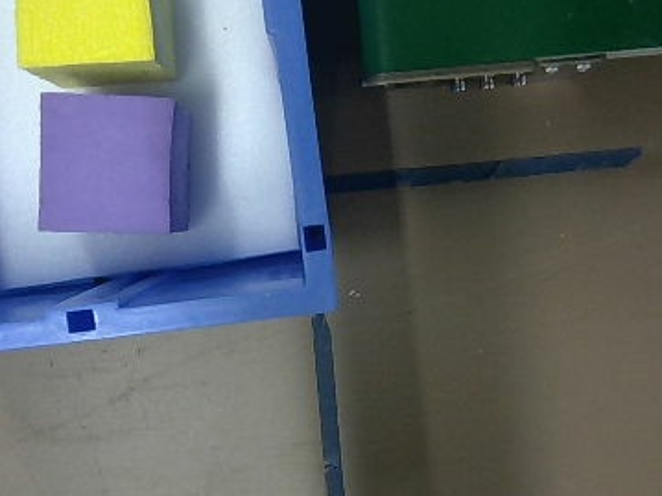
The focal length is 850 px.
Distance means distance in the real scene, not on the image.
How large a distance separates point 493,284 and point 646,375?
100 mm

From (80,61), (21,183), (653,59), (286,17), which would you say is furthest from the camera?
(653,59)

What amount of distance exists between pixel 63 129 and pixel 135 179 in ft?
0.123

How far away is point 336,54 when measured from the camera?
0.463 m

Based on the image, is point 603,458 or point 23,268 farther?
point 603,458

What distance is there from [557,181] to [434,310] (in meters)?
0.097

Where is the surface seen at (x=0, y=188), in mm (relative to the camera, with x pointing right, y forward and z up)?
(-166, 430, 30)

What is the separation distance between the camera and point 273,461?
47.5cm

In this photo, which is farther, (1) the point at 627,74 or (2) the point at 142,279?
(1) the point at 627,74

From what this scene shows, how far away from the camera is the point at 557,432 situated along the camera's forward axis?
1.558ft

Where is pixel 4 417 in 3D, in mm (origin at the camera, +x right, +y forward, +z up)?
(-182, 473, -95)

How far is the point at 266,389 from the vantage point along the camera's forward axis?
0.473m

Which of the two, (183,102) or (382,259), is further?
(382,259)

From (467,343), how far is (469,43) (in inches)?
6.57

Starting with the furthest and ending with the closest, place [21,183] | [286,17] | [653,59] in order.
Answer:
1. [653,59]
2. [21,183]
3. [286,17]

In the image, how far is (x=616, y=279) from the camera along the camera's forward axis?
18.53 inches

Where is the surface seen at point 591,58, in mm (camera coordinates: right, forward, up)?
(120, 397, 87)

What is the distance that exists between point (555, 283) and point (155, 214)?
225 mm

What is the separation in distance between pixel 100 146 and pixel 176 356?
0.472ft

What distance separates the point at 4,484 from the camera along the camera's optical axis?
0.475m

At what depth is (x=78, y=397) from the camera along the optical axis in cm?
47.3

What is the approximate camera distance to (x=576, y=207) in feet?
1.537

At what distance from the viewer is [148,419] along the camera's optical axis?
0.474 m
